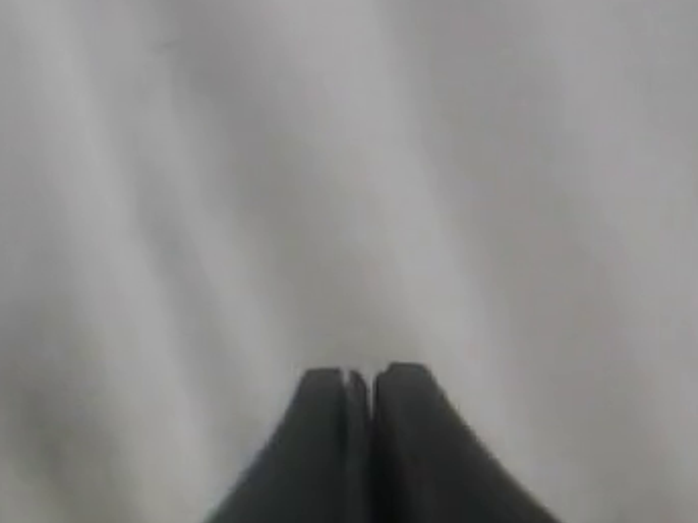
d_depth(the spot at pixel [684, 78], the spot at pixel [72, 96]) ... 4.1 in
estimated depth of the spot at pixel [184, 241] ... 21.4 in
lens-to-spot at pixel [310, 253] distance ... 22.3 in
